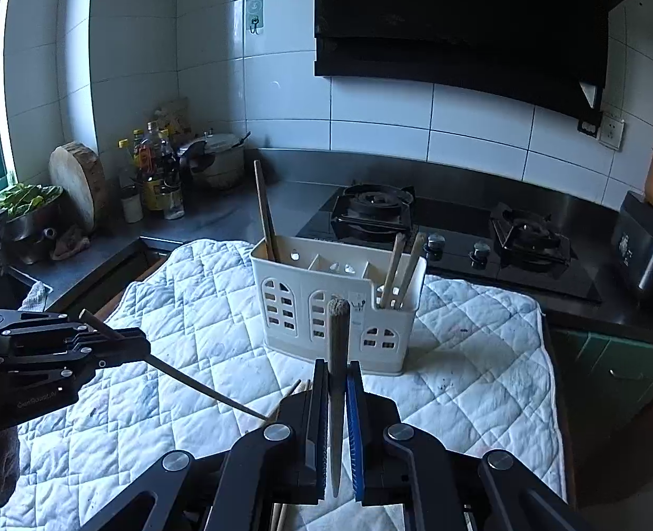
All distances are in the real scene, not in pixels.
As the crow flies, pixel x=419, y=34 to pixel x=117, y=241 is 1.02 m.
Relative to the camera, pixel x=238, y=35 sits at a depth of 0.93 m.
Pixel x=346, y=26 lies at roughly 0.76 m from the camera.
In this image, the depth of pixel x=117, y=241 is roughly 0.78 m.
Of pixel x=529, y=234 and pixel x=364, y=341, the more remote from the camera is pixel x=529, y=234.
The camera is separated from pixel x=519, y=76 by 0.69 m.
